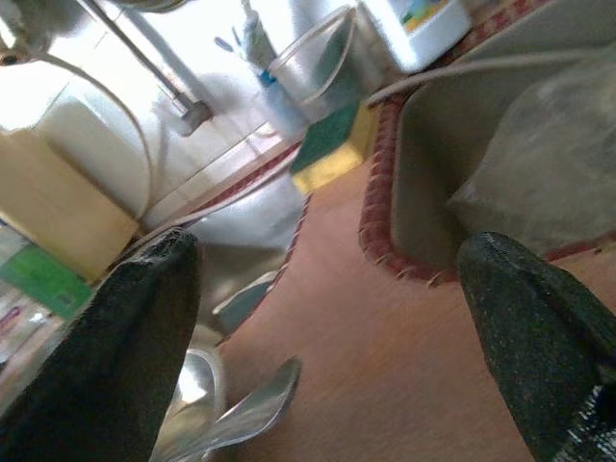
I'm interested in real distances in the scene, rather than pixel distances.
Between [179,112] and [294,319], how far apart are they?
44.0 centimetres

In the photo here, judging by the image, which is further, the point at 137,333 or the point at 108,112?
the point at 108,112

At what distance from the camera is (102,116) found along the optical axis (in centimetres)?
64.3

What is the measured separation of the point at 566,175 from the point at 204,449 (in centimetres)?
32.9

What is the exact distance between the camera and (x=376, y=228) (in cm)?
23.6

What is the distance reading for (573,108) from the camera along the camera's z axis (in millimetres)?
318

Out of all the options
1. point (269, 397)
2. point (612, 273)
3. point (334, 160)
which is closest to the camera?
point (612, 273)

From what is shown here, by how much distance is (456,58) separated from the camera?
380mm

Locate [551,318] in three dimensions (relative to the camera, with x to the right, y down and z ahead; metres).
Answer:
(0.040, 0.015, 0.065)

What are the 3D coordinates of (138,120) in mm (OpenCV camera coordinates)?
(-276, -170, 630)

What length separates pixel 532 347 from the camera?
0.07 meters

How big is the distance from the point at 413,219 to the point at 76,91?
24.03 inches

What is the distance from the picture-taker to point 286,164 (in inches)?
19.32

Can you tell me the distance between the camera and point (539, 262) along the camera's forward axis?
7.7 cm

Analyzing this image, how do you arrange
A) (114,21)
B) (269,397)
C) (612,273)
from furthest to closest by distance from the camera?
(114,21), (269,397), (612,273)

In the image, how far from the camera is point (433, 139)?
39.5 centimetres

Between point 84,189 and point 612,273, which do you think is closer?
point 612,273

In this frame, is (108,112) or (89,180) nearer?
(108,112)

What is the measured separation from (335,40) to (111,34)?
0.32m

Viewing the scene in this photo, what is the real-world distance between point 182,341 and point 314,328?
115mm

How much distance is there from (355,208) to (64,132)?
644 mm

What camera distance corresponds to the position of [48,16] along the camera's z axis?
1.763 ft

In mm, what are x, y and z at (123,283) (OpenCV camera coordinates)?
(-34, 11, 71)
